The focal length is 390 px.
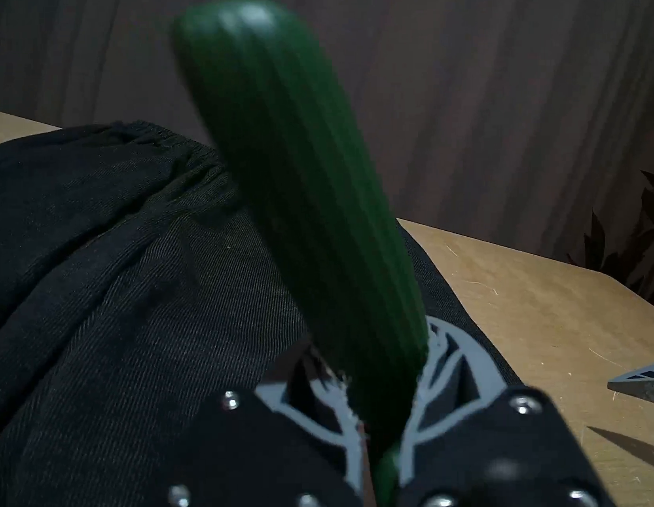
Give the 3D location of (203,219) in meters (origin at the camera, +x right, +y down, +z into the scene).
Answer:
(-0.094, -0.025, 0.302)

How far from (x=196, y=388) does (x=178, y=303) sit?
0.174ft

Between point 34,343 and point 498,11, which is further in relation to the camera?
point 498,11

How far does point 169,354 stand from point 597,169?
1377 mm

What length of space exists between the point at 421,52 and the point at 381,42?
0.117 m

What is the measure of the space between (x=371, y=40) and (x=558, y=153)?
683 millimetres

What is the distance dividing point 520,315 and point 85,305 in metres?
0.331

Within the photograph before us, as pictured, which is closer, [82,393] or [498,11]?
[82,393]

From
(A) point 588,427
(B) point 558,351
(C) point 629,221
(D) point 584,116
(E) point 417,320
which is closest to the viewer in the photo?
(E) point 417,320

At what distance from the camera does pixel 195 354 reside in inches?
7.05

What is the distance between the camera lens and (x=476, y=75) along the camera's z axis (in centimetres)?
100.5

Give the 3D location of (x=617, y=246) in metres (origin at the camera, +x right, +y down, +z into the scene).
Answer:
(1.027, -0.008, 1.197)

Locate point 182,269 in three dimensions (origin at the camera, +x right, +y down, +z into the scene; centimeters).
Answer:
(-8.2, 1.0, 22.8)

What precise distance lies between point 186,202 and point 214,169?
0.359 ft

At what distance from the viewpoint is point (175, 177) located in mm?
372

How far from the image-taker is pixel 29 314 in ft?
0.526

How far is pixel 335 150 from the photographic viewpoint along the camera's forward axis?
7.0 cm

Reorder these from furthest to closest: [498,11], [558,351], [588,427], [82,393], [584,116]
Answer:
1. [584,116]
2. [498,11]
3. [558,351]
4. [588,427]
5. [82,393]

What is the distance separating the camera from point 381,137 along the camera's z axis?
1084 millimetres

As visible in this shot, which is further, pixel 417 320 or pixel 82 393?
pixel 82 393

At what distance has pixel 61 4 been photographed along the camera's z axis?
885 millimetres

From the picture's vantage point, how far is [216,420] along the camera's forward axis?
7.9 cm

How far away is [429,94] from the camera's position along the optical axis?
1034 millimetres
